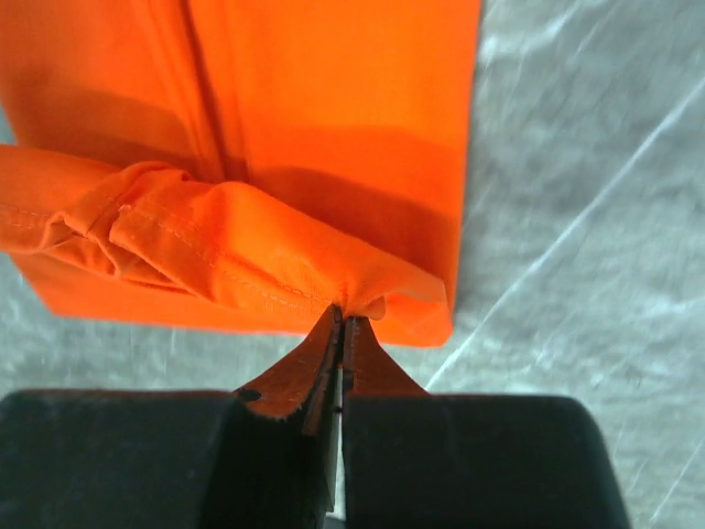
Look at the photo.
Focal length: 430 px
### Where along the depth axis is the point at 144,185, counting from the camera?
The distance from the camera to the point at 144,185 is 16.9 cm.

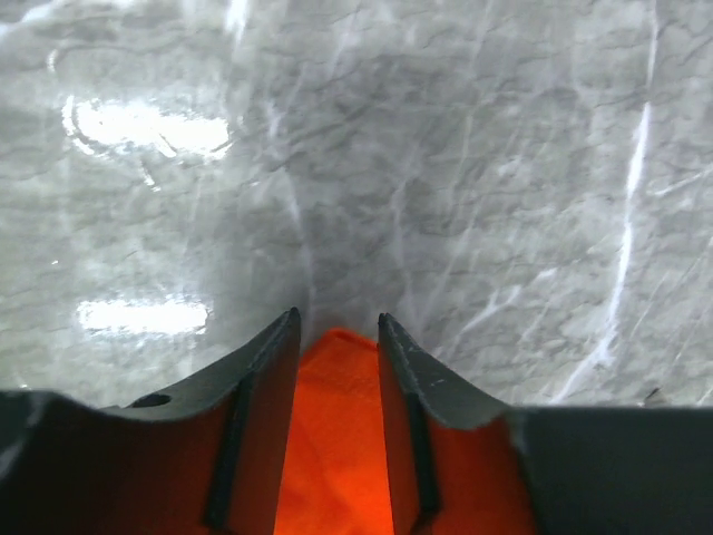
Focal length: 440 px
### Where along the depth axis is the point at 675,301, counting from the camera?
The distance from the camera to the point at 675,301 is 17.9 cm.

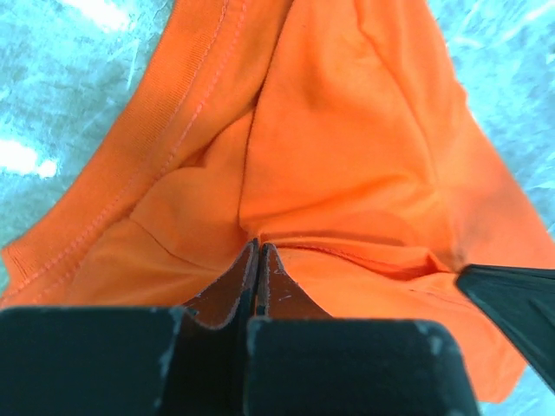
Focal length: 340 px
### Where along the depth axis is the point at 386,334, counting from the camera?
The distance from the camera to the point at 386,334 is 3.2 cm.

